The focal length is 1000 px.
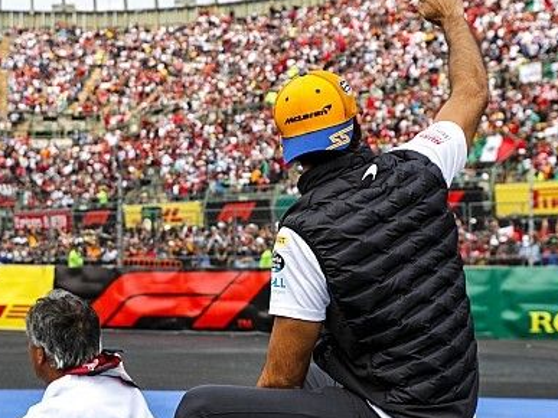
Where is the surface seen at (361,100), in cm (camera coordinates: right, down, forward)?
(257, -343, 3184)

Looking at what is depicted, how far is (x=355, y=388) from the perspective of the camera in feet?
9.16

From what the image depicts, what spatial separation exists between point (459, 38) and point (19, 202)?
17.0 m

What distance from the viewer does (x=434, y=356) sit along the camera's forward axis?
108 inches

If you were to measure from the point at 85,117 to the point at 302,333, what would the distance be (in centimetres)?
3791

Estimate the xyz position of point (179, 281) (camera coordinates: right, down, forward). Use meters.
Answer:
(-1.76, 1.29, 17.54)

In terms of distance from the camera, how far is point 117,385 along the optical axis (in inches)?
120

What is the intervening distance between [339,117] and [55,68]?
136ft

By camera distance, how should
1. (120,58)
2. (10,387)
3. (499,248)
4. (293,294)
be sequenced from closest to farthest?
(293,294)
(10,387)
(499,248)
(120,58)

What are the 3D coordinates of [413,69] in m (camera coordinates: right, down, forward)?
(4.11, -4.30, 31.33)

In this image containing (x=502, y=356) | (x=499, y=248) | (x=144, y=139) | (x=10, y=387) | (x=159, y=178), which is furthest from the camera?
(x=144, y=139)

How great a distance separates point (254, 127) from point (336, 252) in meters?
29.5

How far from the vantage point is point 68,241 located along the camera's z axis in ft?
63.0

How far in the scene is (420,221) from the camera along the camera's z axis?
2783mm

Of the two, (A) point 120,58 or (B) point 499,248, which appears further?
(A) point 120,58

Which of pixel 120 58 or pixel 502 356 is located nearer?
pixel 502 356

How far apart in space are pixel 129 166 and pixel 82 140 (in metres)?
4.45

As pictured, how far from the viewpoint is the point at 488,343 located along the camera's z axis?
15.4 meters

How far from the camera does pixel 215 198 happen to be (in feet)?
65.6

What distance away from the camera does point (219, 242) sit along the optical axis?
18.6 metres

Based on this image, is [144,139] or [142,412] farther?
[144,139]

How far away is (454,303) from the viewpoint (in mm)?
2810

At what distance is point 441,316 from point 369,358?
0.74 ft
